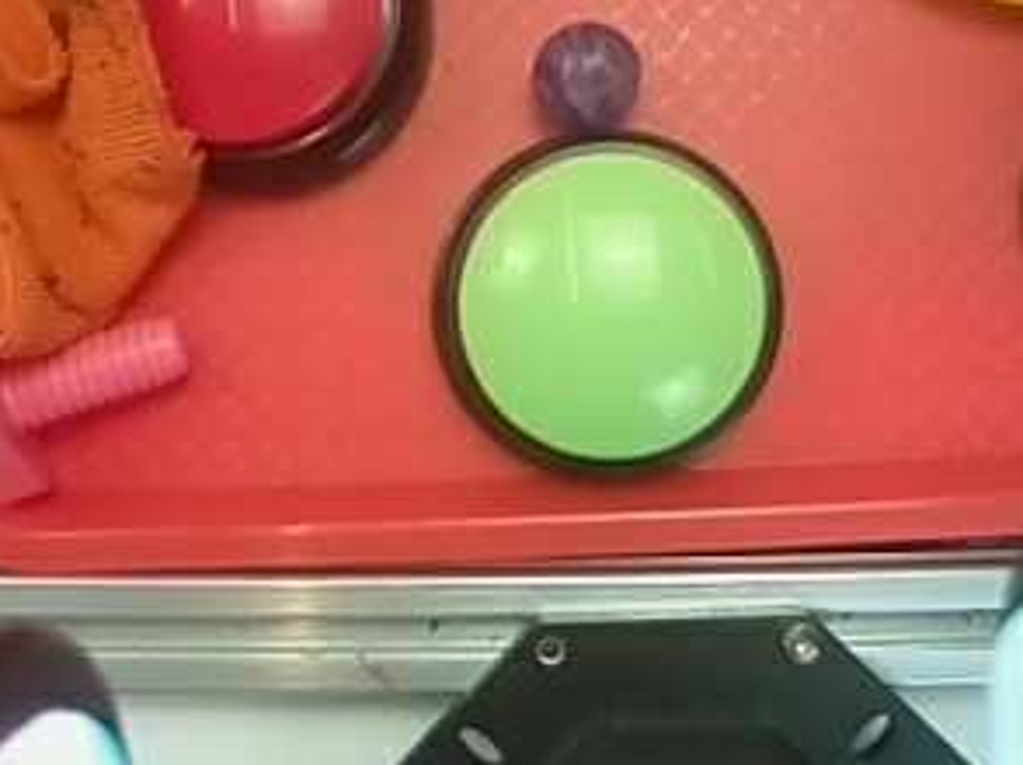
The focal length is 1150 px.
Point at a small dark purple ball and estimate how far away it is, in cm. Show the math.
Pixel: (589, 74)
Edges: (588, 22), (588, 133)
Span in pixels = 133 − 22 = 111 px
Real span ≈ 2.7 cm
Depth = focal length × real span ÷ span in pixels = 1150 × 2.7 ÷ 111 = 28.0 cm
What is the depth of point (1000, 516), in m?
0.286
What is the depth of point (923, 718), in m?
0.278
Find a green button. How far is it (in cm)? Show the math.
Pixel: (607, 300)
Edges: (440, 304), (781, 304)
Span in pixels = 781 − 440 = 341 px
Real span ≈ 8.1 cm
Depth = focal length × real span ÷ span in pixels = 1150 × 8.1 ÷ 341 = 27.3 cm
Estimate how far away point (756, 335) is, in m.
0.271
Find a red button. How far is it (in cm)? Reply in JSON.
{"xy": [259, 1], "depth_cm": 26.4}
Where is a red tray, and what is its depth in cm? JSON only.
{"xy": [913, 450], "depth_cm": 29.6}
